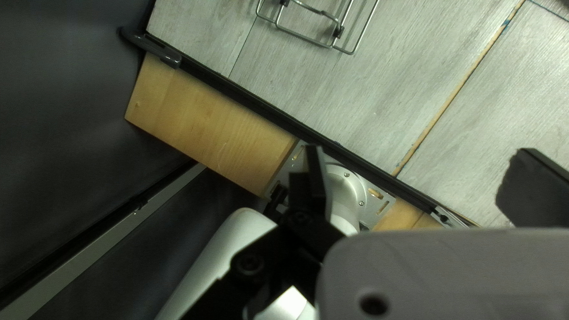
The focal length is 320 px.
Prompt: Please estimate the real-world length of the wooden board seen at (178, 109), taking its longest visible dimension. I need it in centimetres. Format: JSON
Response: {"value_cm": 28.9}

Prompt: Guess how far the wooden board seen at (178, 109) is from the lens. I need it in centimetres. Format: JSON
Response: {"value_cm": 55.6}

